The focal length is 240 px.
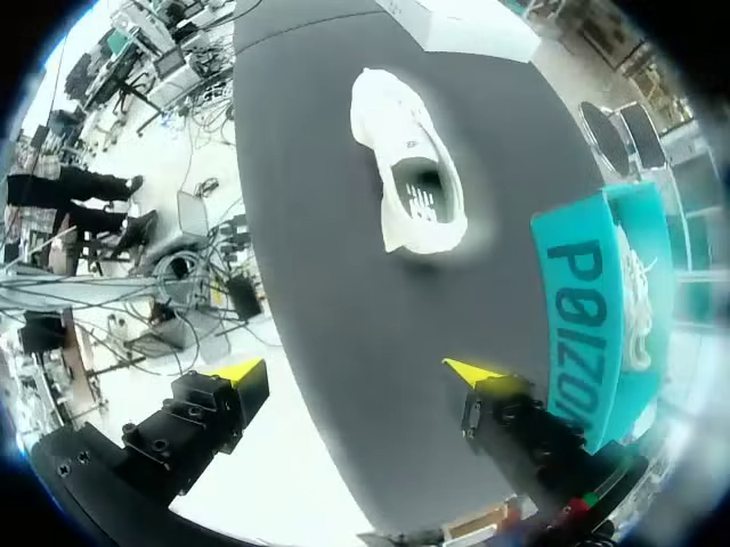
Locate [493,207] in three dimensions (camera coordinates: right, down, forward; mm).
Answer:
(195, -99, 296)

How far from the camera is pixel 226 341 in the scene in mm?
937

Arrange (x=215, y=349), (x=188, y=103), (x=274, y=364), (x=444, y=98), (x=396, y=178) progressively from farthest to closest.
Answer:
1. (x=188, y=103)
2. (x=274, y=364)
3. (x=215, y=349)
4. (x=444, y=98)
5. (x=396, y=178)

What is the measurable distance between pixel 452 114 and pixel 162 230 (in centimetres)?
112.4

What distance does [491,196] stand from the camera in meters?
0.30

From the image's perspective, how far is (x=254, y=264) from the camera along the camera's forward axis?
96.8cm

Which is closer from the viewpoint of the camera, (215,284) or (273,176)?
(273,176)

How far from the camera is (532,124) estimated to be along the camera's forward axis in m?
0.29

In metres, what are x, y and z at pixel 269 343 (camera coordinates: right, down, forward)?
(-0.389, 0.298, 0.996)

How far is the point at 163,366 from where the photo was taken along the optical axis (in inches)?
29.70

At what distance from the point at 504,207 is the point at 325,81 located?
0.36m

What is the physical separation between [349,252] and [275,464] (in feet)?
5.02

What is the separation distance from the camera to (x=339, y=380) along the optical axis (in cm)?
30.9

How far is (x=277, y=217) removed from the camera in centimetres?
31.4

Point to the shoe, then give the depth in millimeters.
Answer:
[407, 176], 267 millimeters

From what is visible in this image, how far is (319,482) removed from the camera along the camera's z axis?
1.09 m

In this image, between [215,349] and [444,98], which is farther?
[215,349]

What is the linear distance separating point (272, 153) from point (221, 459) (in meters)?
1.87

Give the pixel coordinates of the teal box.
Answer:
[582, 309]
